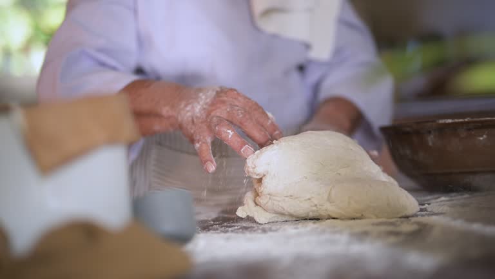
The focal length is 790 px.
If you measured the raw bread dough with a tape, what would you get along its longest side? Use centimetres. Reply in plain English.
23.0 cm, roughly.
